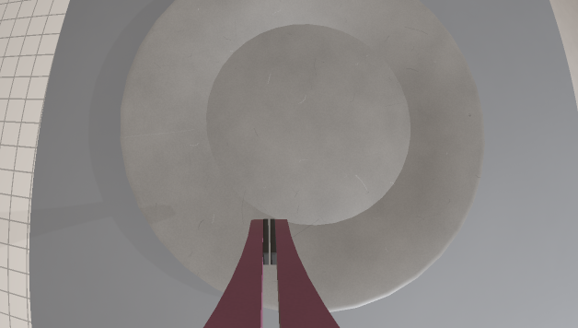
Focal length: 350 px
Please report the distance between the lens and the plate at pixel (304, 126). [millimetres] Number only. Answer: 202
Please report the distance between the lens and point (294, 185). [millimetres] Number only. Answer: 196
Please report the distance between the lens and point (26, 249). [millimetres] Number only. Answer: 175
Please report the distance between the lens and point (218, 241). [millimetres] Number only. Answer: 178
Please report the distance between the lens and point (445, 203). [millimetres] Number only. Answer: 193
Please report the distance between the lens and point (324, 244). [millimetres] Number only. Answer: 189
